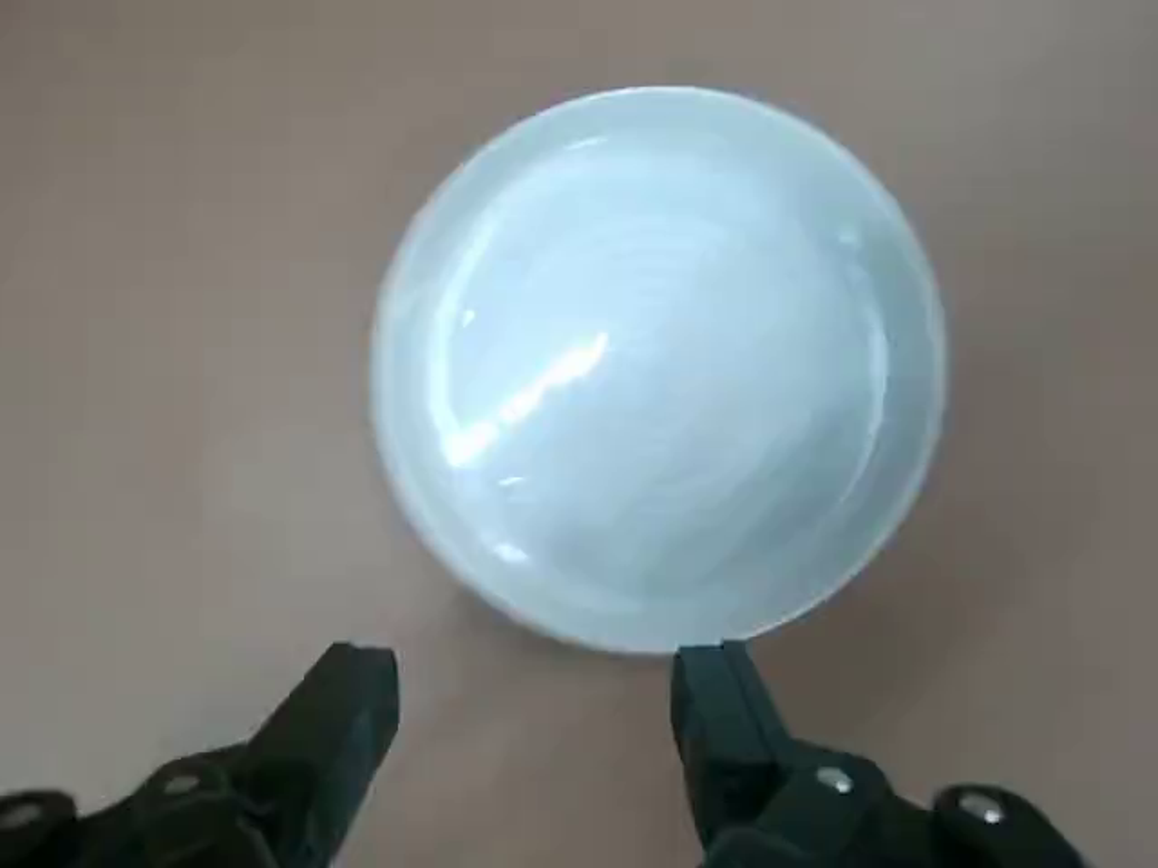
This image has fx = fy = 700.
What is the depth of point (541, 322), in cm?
24.9
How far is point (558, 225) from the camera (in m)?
0.25
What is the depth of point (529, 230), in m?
0.25
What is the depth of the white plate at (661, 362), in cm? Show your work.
Actual size ≈ 19.3 cm
Edge pixels: (371, 370), (947, 370)
Size in the image = 947 - 371 = 576 px
Distance = focal length × actual size / size in the image = 700 × 19.3 / 576 = 23.5 cm
